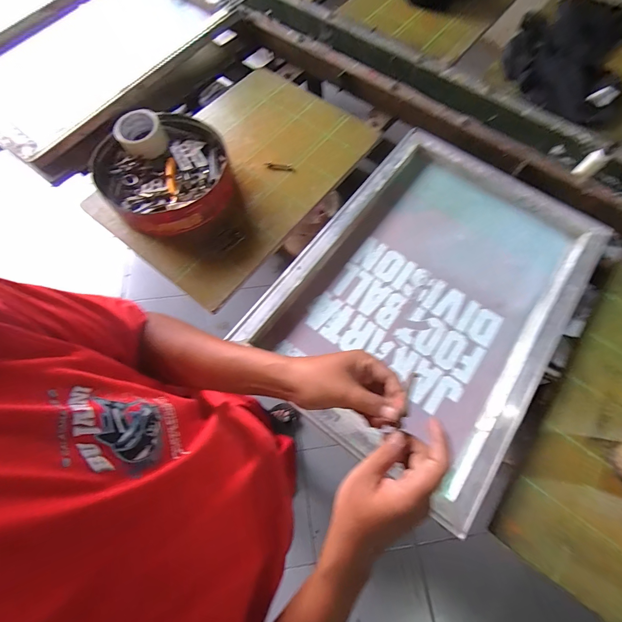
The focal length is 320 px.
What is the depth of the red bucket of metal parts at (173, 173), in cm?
65.0
